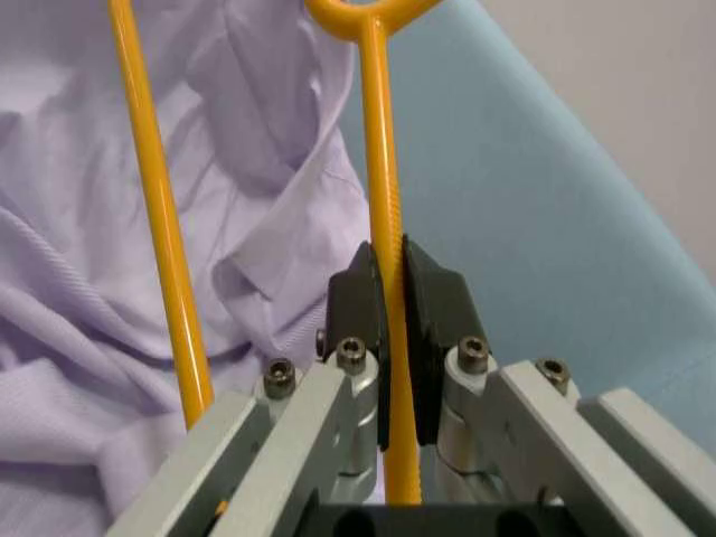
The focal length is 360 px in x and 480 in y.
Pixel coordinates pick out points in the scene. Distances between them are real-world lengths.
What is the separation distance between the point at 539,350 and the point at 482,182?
21.1cm

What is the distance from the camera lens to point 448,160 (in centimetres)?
58.3

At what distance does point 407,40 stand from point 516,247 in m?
0.297

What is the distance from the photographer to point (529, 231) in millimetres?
545

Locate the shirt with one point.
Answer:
[90,279]

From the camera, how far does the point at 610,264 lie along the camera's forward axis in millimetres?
508

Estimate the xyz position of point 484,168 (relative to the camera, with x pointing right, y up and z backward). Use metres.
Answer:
(0.203, 0.120, -0.564)

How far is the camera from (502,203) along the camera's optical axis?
55.8cm

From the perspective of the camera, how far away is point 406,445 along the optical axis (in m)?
0.123

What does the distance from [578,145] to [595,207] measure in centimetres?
7.2

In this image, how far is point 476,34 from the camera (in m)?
0.556

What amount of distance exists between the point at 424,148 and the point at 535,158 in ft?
0.545

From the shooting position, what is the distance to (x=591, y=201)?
0.517 metres

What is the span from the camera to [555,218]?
0.531 m

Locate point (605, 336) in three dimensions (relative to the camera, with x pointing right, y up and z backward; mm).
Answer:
(358, -69, -512)
